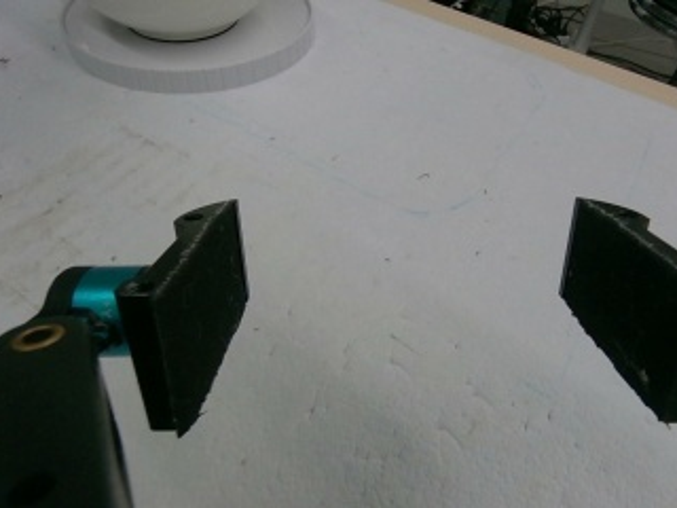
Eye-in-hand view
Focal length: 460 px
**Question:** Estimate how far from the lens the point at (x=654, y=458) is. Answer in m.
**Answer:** roughly 0.154 metres

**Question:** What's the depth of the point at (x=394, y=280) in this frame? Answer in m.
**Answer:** roughly 0.200 metres

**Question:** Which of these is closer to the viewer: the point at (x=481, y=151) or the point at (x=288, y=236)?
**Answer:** the point at (x=288, y=236)

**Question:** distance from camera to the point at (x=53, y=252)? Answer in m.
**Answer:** roughly 0.205 metres

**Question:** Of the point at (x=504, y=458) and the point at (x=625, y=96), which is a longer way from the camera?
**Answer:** the point at (x=625, y=96)

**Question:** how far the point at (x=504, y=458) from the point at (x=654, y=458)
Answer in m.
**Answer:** roughly 0.054 metres

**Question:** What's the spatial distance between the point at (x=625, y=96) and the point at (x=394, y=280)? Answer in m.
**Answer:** roughly 0.232 metres

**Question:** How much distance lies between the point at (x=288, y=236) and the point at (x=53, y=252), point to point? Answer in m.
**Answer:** roughly 0.100 metres

